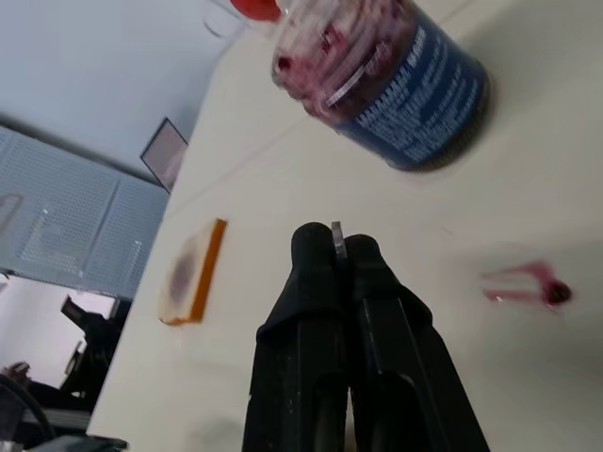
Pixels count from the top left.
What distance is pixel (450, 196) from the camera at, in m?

0.159 metres

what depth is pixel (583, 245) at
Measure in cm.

11.0 centimetres

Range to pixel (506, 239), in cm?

13.1 centimetres

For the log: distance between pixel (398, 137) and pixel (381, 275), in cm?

8.9 centimetres

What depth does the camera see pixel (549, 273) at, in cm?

11.5 centimetres

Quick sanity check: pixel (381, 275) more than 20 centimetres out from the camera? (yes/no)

No

